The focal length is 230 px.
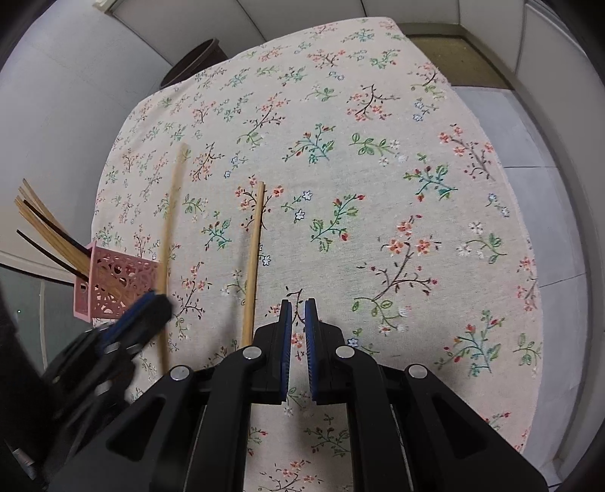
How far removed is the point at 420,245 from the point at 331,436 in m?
0.159

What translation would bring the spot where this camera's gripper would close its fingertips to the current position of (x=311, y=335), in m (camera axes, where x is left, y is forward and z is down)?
(-0.004, -0.035, -0.001)

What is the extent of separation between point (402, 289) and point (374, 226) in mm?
50

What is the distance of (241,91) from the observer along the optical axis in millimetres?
267

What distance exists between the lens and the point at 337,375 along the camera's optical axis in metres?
0.072

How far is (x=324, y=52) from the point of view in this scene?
0.757 ft

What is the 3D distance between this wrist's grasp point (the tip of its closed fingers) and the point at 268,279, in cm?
6.8

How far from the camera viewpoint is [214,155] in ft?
0.829

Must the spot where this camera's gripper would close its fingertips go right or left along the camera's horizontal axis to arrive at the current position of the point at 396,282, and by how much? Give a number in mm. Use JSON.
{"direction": "right", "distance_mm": 67}

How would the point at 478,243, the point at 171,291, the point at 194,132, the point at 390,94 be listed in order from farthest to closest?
the point at 194,132 > the point at 171,291 > the point at 390,94 > the point at 478,243

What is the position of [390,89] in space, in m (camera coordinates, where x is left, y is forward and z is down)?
(-0.094, 0.182, -0.164)

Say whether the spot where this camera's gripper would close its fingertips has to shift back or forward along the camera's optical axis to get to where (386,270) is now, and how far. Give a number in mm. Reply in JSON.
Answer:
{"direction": "forward", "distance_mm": 26}

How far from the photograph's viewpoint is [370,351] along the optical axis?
5.71 inches

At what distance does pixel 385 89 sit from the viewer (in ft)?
0.603

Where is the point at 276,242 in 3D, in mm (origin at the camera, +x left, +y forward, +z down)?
(19, 195, -7)

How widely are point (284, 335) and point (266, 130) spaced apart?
21.8 cm

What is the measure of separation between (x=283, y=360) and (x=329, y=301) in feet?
0.299

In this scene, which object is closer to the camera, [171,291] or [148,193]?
[171,291]

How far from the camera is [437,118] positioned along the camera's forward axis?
15.9 centimetres

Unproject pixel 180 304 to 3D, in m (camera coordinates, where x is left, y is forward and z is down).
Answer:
(0.128, 0.226, 0.058)

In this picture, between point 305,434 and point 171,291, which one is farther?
point 171,291

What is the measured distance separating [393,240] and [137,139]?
494mm

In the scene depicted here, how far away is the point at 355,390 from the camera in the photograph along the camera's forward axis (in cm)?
6.1

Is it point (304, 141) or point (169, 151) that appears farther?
point (169, 151)

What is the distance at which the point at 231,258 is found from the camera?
0.210 metres

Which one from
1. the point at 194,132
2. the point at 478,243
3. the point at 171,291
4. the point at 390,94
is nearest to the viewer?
the point at 478,243

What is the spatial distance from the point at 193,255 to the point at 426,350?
23.1cm
